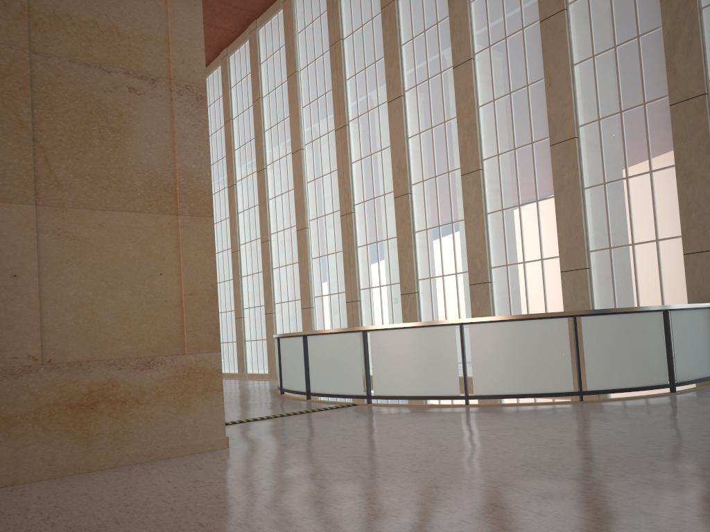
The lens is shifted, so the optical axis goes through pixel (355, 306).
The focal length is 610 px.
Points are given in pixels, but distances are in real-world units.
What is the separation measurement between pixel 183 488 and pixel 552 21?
15.7 m

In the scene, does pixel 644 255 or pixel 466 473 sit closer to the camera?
pixel 466 473

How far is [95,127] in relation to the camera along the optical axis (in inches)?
335

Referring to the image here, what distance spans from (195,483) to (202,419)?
2.15m

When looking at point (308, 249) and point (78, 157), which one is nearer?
point (78, 157)

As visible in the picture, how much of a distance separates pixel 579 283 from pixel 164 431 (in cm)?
1173

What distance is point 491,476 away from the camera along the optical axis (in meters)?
6.37

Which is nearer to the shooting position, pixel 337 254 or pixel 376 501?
pixel 376 501

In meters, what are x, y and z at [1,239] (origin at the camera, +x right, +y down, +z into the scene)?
(-4.42, -0.84, 7.68)

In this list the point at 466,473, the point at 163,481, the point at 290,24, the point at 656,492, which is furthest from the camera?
the point at 290,24

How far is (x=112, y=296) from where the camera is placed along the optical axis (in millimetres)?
8465

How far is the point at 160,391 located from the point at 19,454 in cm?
189

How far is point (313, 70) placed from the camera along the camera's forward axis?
1038 inches

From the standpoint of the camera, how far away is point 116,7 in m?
8.82

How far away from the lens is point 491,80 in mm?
18601

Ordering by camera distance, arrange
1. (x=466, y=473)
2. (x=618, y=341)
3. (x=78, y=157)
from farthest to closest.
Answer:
(x=618, y=341) > (x=78, y=157) > (x=466, y=473)

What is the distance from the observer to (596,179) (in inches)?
629

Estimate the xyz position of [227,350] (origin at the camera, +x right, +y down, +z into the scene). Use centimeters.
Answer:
(-702, 245, 3366)

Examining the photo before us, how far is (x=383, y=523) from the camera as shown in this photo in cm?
504

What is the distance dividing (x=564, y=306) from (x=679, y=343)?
437 cm

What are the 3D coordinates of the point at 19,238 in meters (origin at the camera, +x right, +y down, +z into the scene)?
(-4.26, -0.86, 7.80)

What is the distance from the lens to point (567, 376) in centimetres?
1189

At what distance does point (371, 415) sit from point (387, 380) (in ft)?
5.27
